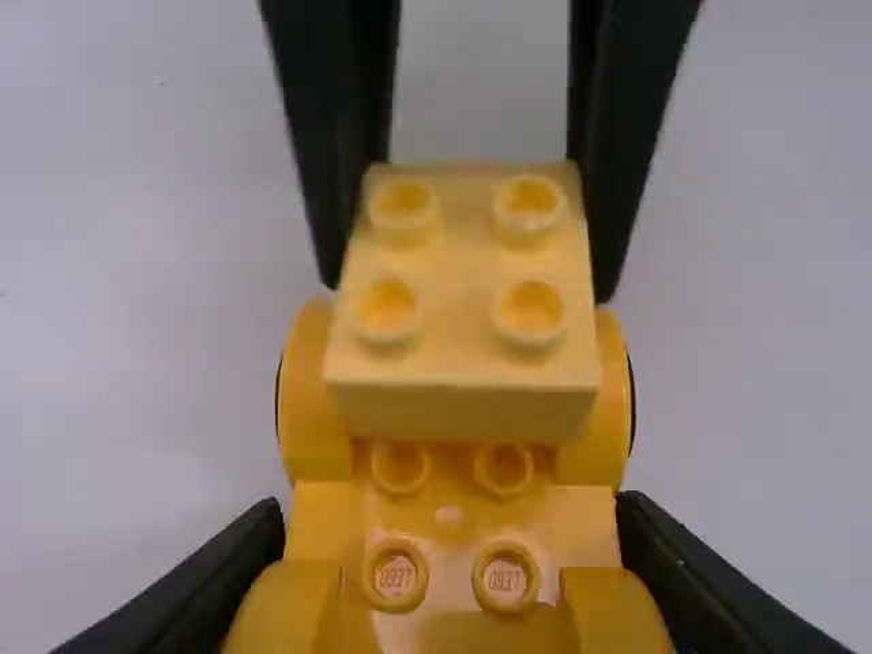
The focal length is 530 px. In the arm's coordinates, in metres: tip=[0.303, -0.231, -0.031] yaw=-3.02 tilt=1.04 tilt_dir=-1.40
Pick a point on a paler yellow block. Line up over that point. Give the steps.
Paler yellow block: pixel (462, 292)
Going straight down, the gripper lands at: (450, 525)
Error right in the picture ≈ 0.005 m
Error up in the picture ≈ 0.019 m
Picture right, in the arm's axes = (cos(yaw), sin(yaw)) = (cos(-3.02), sin(-3.02)) = (-0.993, -0.121)
Picture up, in the arm's axes = (-sin(yaw), cos(yaw)) = (0.121, -0.993)
Move = error right * picture right + error up * picture up = 0.005 * (-0.993, -0.121) + 0.019 * (0.121, -0.993) = (-0.003, -0.019) m
Target = tip + move = (0.303, -0.231) + (-0.003, -0.019) = (0.300, -0.250) m
Length of the move = sqrt((-0.003)^2 + (-0.019)^2) = 0.019 m
Lined up before the move (within 0.02 m)? 0.019 < 0.02, so yes
